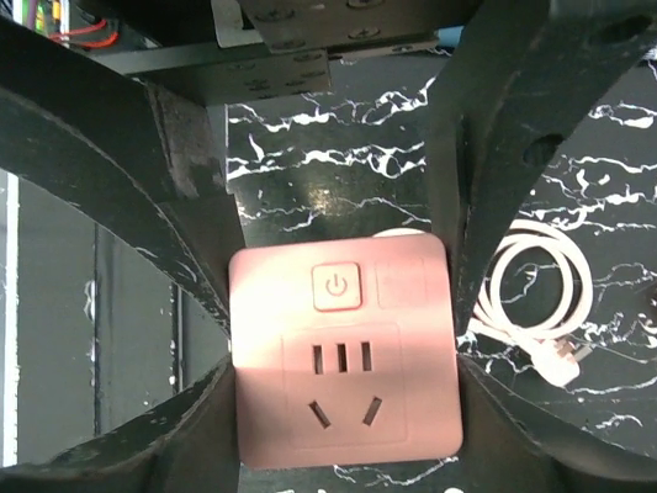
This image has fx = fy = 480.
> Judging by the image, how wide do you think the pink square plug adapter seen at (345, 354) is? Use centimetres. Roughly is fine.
6 centimetres
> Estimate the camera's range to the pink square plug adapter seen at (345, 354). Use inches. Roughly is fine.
5 inches
